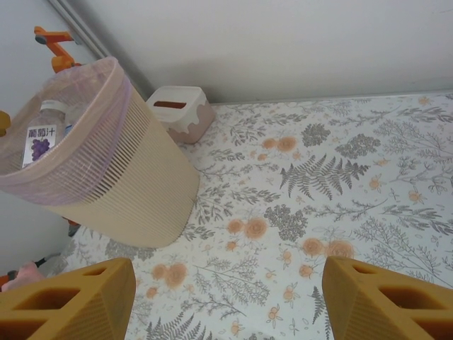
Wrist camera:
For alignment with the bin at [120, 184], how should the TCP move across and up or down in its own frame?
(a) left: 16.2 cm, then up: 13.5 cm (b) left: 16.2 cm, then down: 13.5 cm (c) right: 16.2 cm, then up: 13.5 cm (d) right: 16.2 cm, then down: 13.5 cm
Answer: b
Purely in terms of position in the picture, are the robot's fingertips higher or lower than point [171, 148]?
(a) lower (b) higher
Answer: a
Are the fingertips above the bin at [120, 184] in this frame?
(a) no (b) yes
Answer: a
